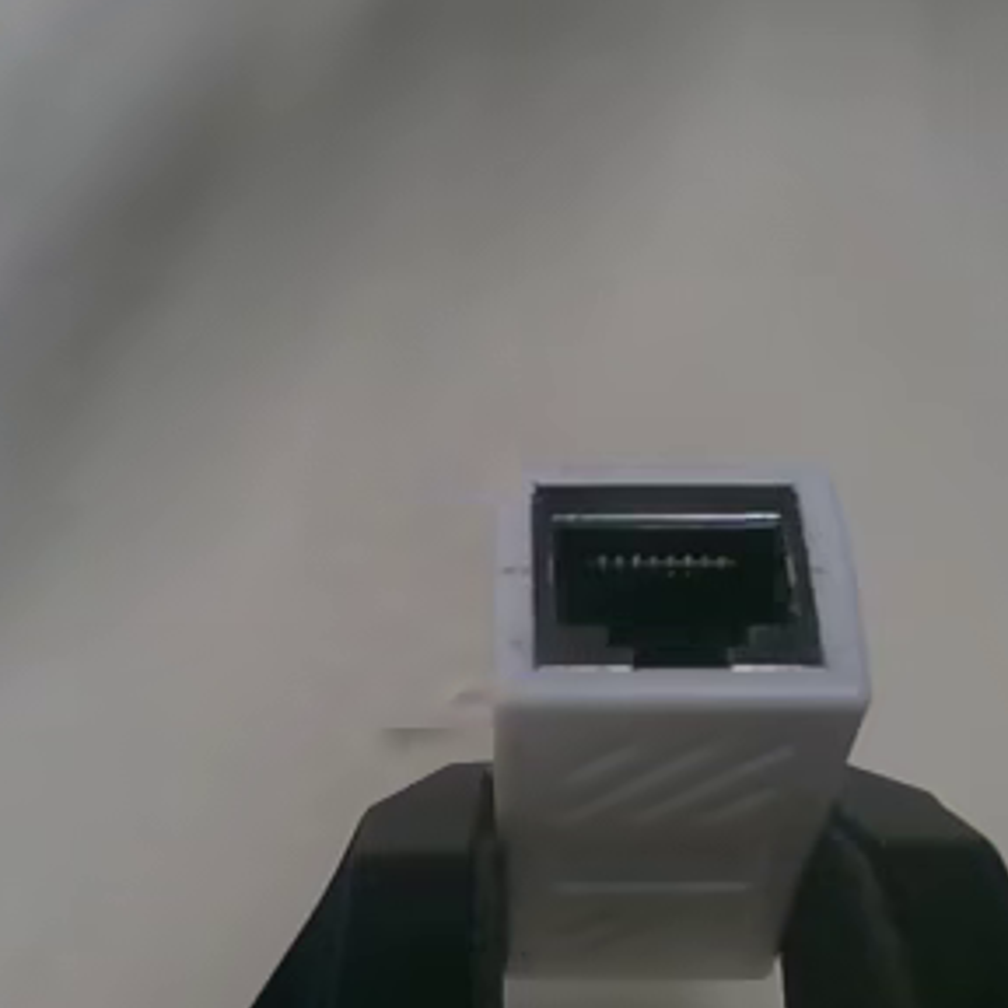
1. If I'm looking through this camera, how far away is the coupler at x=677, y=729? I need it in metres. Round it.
0.08 m.
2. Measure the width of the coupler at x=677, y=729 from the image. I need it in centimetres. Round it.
2 cm.
